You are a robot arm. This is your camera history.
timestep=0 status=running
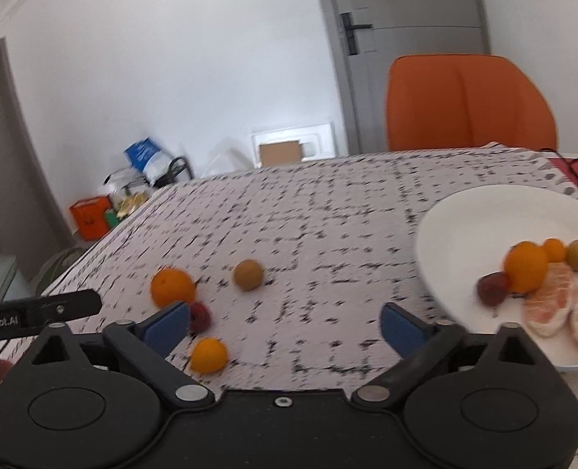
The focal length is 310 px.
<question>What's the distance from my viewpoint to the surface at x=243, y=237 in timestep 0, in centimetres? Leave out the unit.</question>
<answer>33</answer>
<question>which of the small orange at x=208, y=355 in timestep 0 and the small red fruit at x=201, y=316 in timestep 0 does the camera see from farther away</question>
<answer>small red fruit</answer>
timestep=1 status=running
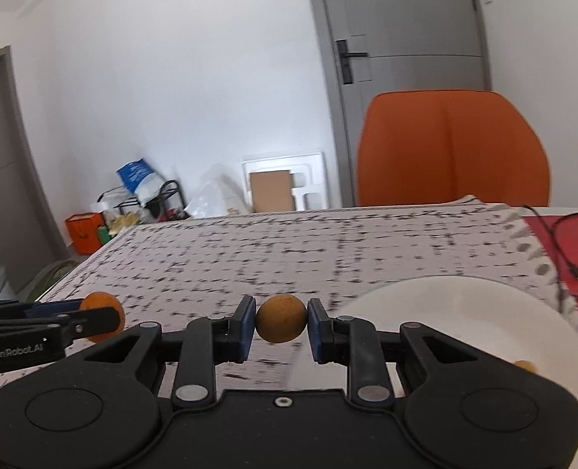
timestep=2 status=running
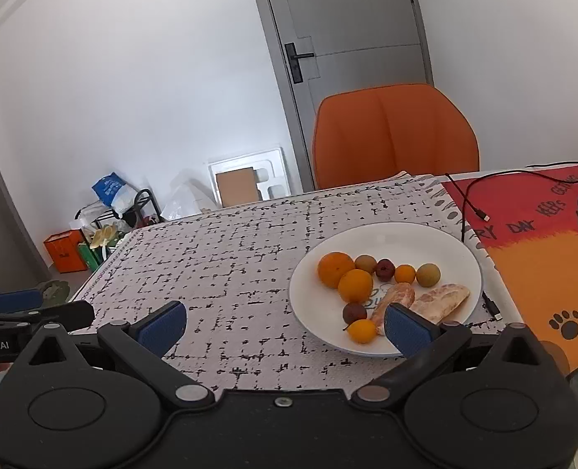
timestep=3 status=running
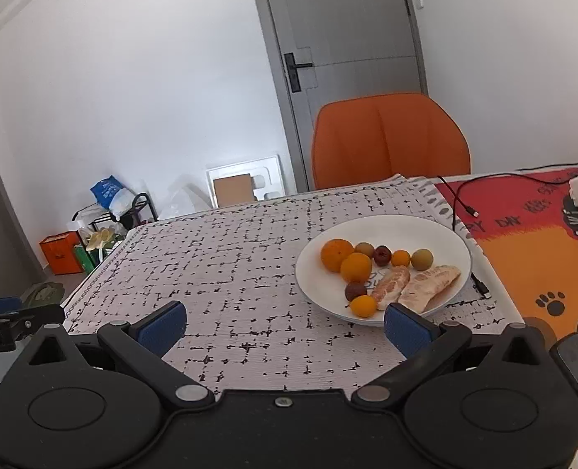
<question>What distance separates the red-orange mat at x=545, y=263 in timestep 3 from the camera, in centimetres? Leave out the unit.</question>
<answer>31</answer>
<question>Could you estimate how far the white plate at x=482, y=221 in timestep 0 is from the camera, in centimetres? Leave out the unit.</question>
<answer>24</answer>
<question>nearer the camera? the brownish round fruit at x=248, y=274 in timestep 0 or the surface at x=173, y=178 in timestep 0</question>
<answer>brownish round fruit at x=248, y=274 in timestep 0</answer>
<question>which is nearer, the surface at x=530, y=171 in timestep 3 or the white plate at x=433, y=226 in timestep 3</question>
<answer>white plate at x=433, y=226 in timestep 3</answer>
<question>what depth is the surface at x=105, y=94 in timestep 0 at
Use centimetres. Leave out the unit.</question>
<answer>172</answer>
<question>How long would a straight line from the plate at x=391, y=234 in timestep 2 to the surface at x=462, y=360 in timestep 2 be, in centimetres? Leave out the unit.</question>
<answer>32</answer>
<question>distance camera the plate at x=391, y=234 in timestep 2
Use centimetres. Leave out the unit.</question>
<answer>38</answer>
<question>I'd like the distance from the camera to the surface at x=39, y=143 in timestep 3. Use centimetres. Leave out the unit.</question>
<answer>179</answer>
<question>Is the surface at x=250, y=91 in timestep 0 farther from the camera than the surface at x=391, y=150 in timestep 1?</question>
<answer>Yes.</answer>
